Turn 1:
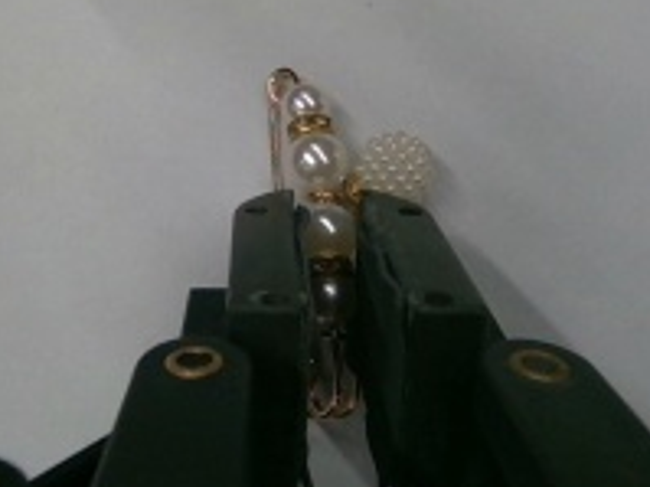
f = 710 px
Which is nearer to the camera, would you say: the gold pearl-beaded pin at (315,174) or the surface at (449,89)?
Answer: the gold pearl-beaded pin at (315,174)
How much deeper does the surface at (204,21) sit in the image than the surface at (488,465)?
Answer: 5.0cm
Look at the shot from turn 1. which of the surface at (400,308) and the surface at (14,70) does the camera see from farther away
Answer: the surface at (14,70)
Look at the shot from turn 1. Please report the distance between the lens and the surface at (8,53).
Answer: 12.0cm
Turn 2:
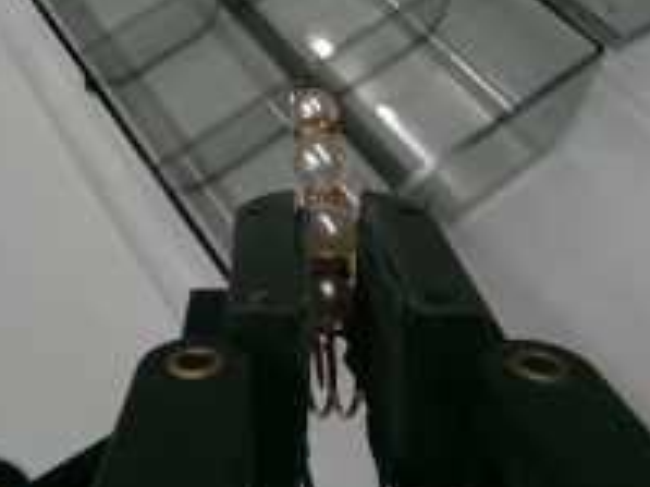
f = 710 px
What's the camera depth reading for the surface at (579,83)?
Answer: 20.6cm
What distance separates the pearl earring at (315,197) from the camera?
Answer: 9.3cm
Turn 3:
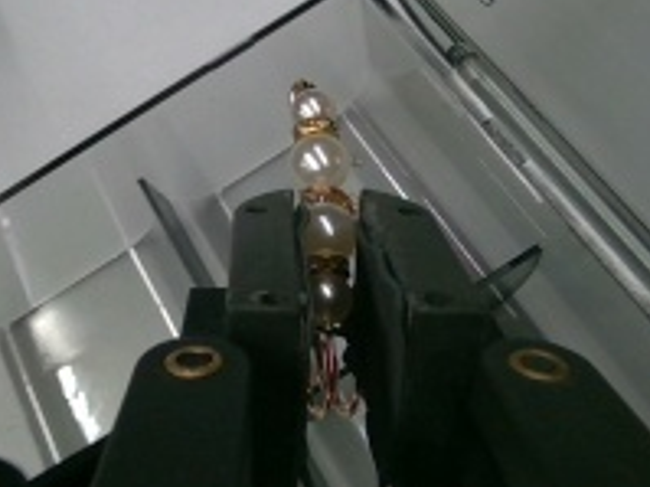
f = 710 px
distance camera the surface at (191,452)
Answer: 5.7cm
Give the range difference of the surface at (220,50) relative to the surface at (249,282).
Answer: 11.6cm
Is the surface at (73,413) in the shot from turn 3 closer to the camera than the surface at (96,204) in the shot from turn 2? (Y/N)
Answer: Y
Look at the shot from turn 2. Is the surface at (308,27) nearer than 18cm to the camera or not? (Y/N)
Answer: N
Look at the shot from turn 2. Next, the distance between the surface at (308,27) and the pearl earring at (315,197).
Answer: 18.9cm
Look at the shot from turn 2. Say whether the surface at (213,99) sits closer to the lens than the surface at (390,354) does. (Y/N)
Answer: N
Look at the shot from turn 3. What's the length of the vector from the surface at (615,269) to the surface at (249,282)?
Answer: 10.8cm
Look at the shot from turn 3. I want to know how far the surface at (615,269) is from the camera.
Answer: 16.0cm
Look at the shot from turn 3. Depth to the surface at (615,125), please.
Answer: 17.1cm
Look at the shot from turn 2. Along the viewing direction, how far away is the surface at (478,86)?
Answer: 24.8cm
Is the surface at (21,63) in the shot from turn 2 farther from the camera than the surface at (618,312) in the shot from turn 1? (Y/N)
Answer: Y
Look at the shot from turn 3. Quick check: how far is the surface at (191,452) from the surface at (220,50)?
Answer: 15.5cm
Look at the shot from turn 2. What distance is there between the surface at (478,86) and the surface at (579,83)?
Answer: 4.7cm
